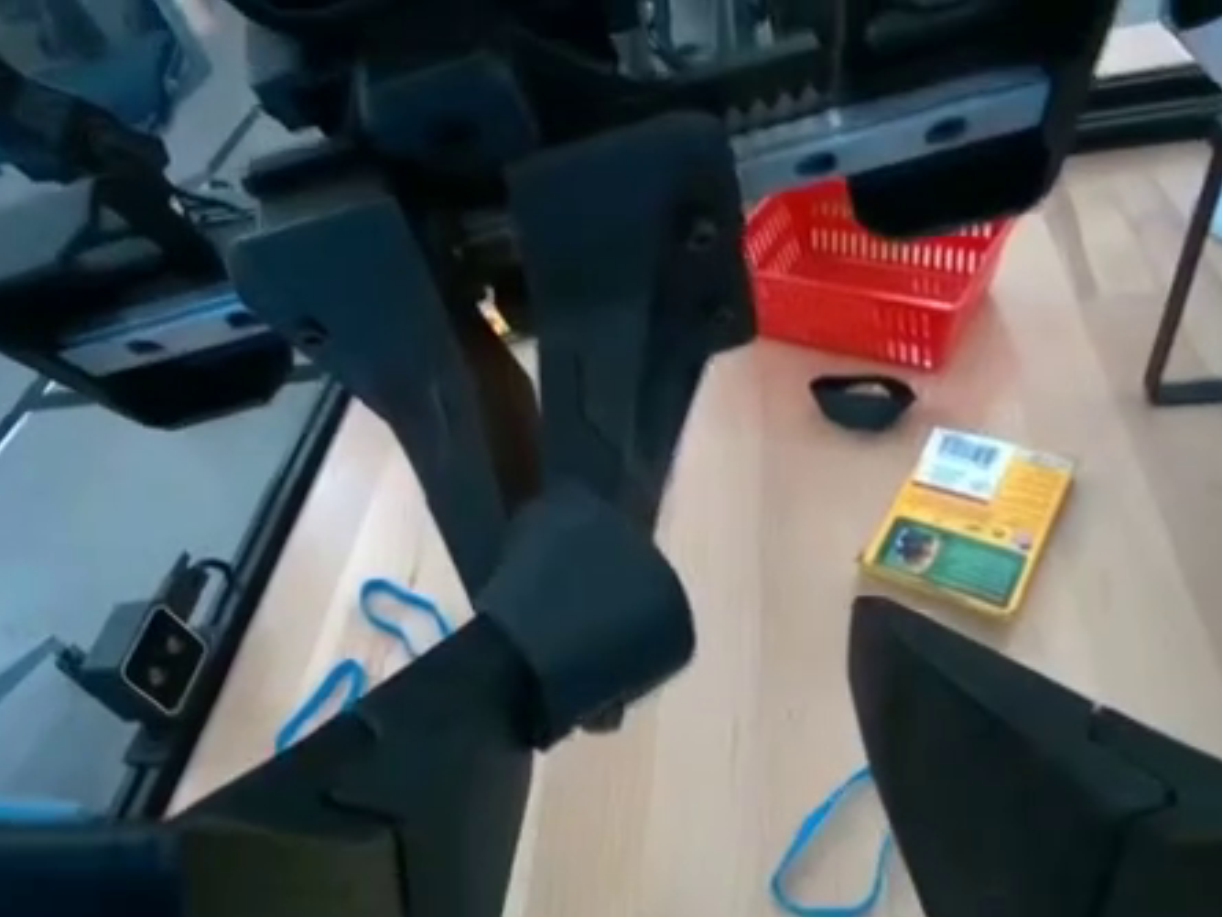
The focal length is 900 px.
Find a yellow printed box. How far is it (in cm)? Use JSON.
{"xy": [959, 544], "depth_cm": 41.7}
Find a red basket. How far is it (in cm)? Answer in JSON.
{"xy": [860, 295], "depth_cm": 49.6}
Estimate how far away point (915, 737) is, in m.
0.089
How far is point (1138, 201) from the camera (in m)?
0.581
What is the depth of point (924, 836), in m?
0.088
